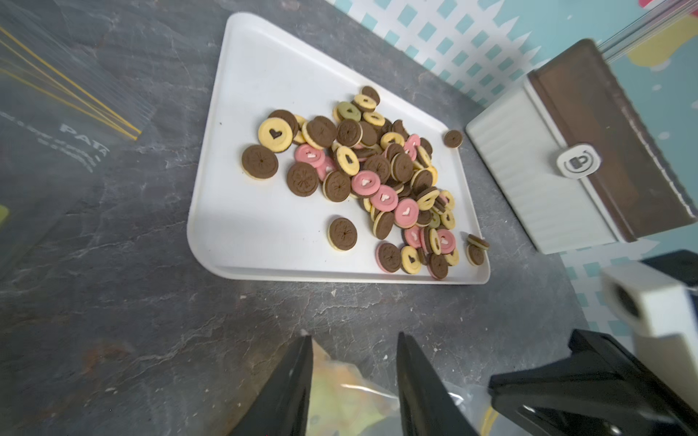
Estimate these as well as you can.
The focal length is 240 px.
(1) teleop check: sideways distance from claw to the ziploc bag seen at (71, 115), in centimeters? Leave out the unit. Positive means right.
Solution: -18.2
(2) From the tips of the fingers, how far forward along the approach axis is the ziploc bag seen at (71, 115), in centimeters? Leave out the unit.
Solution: 10.5
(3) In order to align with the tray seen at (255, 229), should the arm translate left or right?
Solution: left
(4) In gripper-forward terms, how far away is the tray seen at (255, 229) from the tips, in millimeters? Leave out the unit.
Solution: 110
